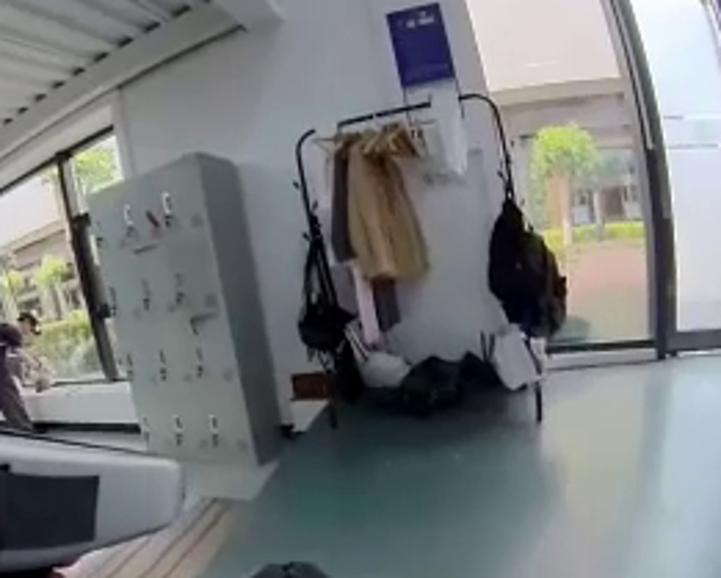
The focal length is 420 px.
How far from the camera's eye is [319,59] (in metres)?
2.442

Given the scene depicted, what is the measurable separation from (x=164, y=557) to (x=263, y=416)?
129.9cm

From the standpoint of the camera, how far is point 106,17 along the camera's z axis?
7.255ft

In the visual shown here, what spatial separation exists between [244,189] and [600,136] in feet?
7.353

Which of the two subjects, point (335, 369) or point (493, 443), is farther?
point (335, 369)

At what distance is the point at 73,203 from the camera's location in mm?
3318

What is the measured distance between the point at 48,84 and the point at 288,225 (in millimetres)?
2358

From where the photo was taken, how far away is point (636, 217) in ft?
8.133

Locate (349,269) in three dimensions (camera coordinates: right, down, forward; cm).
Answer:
(-5.9, -10.8, 232.4)

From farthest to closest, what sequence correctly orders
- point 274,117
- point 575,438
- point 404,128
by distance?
point 274,117 > point 404,128 > point 575,438

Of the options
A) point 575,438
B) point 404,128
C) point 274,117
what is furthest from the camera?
point 274,117

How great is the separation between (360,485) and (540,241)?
4.542 feet

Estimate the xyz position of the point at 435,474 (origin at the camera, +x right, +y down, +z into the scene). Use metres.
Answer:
(0.309, 0.711, 1.541)

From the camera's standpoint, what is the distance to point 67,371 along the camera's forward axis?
3.617 meters

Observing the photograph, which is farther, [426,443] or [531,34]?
[531,34]

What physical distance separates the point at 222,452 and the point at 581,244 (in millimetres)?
2605

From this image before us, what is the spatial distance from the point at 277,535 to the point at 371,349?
1123mm

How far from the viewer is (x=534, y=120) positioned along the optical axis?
2.526 meters

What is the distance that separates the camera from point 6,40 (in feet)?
6.344

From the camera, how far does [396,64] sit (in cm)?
234.8

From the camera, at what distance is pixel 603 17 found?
2.362 m

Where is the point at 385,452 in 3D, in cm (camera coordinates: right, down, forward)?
(12.5, 71.6, 177.4)
